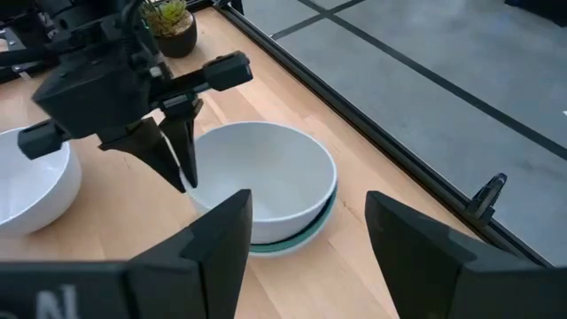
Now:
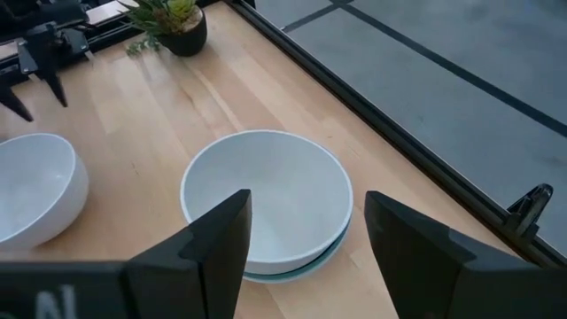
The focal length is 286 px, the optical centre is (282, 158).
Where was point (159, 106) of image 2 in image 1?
hidden
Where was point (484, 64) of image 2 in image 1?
[463, 74]
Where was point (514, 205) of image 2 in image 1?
[476, 193]
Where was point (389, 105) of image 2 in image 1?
[373, 111]
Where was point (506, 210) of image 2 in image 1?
[469, 198]
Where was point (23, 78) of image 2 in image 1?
[14, 76]
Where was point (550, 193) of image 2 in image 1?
[504, 181]
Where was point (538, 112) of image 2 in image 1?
[512, 120]
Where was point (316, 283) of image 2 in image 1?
[297, 264]
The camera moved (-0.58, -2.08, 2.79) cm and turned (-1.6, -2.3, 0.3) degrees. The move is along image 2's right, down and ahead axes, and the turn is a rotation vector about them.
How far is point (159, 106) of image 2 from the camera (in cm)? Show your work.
Match in image 1: hidden, so can't triangulate
Depth by eye: about 48.4 cm
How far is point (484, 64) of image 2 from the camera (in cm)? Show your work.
Match in image 1: (463, 74)
Lens distortion: small
With the camera's turn undone = (463, 74) rotated by (1.6, 2.3, -0.3) degrees = (481, 62)
Parallax in x = 481 - 484 = -3 px, too small to triangulate
Depth by eye: about 176.8 cm
